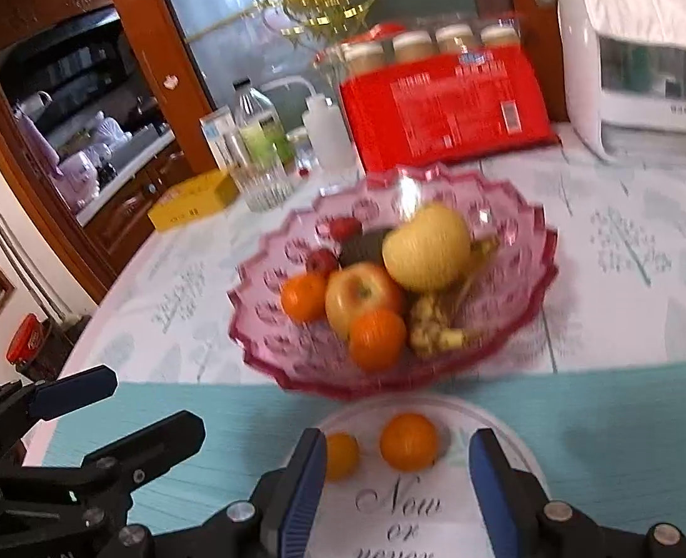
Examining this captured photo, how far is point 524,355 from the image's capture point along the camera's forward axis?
0.886 ft

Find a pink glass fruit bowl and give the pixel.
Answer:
(271, 313)

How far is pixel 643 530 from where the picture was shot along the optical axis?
0.460 ft

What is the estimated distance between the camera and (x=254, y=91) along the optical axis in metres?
0.609

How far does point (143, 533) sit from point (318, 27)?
73.2 cm

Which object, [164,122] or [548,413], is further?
[164,122]

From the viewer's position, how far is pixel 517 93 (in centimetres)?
45.5

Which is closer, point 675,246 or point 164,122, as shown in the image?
point 675,246

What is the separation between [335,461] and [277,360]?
0.084 meters

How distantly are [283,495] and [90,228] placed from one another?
155.1 centimetres

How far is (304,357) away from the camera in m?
0.293

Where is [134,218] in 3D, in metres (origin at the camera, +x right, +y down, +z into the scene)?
(-0.910, -0.289, 1.479)

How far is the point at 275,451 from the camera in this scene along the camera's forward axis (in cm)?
28.0

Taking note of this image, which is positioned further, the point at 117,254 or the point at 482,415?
the point at 117,254

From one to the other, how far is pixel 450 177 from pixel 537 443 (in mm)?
268

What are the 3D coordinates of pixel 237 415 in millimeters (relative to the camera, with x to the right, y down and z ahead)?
(-98, 118, 320)

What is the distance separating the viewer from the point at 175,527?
0.253 meters

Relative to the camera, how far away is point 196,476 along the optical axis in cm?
28.5
